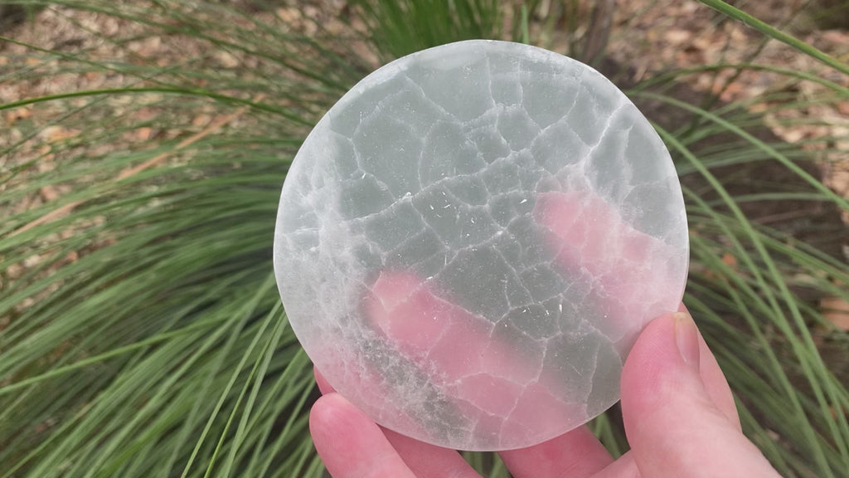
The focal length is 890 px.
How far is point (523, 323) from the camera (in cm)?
19.5
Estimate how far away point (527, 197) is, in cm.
19.3
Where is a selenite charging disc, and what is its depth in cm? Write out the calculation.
Location: (478, 244)
Opposite edges: (335, 387), (624, 98)
Apparent size = √((624 - 335)² + (387 - 98)²) = 409 px
Physical size ≈ 9.0 cm
Depth = focal length · physical size / apparent size = 890 · 9.0 / 409 = 19.6 cm
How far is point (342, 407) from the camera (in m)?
0.210
